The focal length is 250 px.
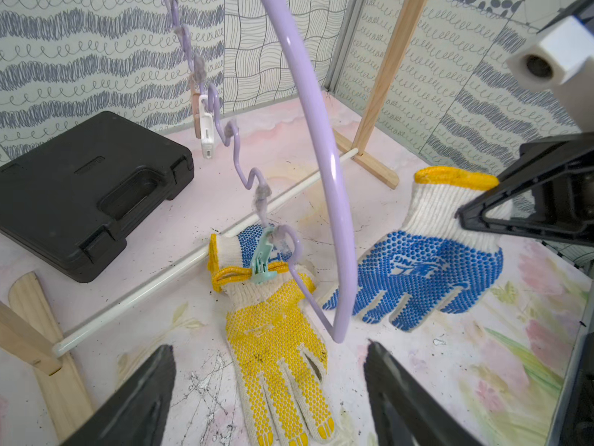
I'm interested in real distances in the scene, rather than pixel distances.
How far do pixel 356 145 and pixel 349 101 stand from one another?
33.1 centimetres

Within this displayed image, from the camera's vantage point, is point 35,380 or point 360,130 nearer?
point 35,380

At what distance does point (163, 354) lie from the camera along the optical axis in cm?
8.3

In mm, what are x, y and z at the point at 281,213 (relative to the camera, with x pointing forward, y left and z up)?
(441, 29, 16)

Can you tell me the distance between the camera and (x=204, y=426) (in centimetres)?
25.2

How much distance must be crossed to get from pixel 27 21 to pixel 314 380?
0.559m

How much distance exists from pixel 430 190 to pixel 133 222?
0.346m

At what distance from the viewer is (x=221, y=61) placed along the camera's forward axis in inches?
20.13

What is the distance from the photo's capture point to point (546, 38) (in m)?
0.170

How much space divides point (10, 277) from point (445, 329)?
582mm

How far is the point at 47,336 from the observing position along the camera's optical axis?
244 mm

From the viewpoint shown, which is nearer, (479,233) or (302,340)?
(479,233)

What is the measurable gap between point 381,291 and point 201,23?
0.518m

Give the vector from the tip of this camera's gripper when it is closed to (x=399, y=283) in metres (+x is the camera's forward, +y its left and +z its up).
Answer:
(0.152, -0.105, -0.004)

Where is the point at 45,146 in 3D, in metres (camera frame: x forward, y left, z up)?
(0.321, 0.365, 0.104)

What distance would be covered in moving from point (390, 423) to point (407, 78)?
2.482ft

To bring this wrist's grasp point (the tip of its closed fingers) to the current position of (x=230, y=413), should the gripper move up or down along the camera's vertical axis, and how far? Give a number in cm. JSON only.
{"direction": "down", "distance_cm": 14.2}

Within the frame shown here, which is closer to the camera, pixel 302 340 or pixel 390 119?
pixel 302 340

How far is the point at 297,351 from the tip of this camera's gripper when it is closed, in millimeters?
229

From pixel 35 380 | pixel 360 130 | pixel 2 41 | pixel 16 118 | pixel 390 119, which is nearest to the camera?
pixel 35 380

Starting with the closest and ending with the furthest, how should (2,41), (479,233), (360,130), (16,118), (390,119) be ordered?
(479,233), (2,41), (16,118), (360,130), (390,119)

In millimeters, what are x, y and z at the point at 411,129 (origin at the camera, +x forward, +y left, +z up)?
(718, -307, 240)

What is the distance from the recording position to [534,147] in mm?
218

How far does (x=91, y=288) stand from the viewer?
0.293m

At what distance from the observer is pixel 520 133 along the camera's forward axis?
1.863ft

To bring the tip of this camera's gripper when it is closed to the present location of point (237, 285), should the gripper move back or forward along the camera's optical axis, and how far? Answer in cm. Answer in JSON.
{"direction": "forward", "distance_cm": 17.1}

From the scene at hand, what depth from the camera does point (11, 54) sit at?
29.4cm
